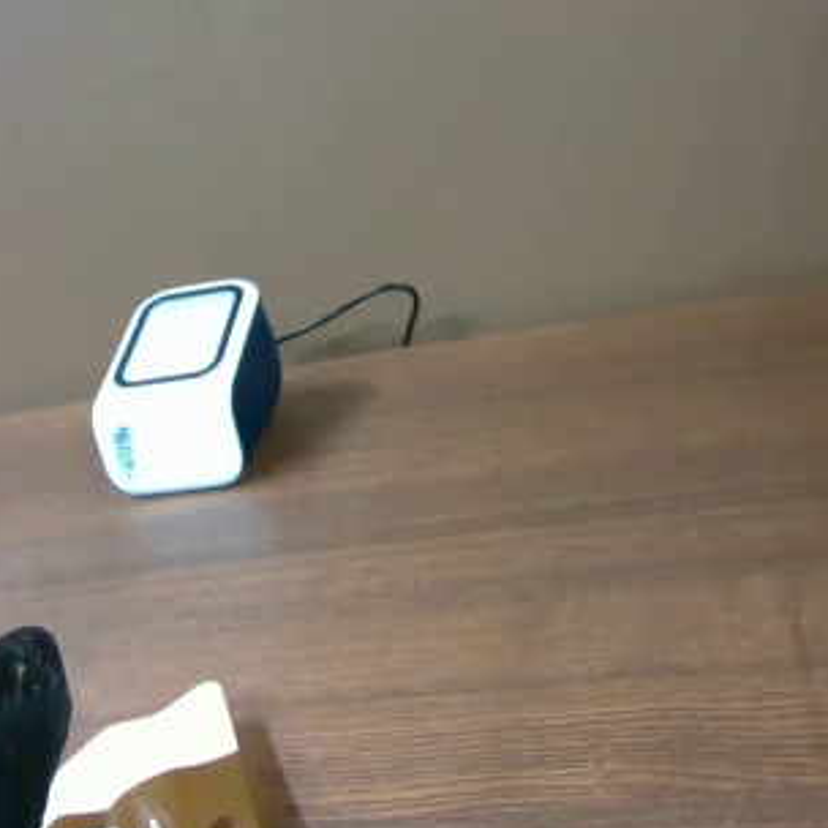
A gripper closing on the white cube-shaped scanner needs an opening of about 11 cm.
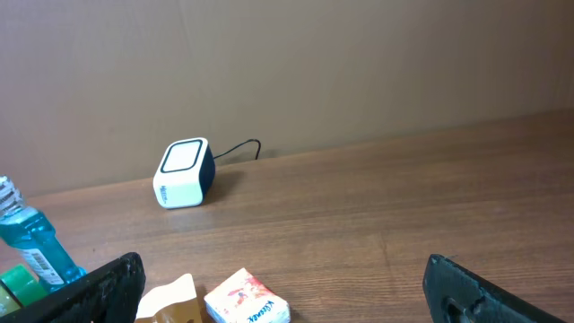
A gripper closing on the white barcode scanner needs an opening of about 11 cm.
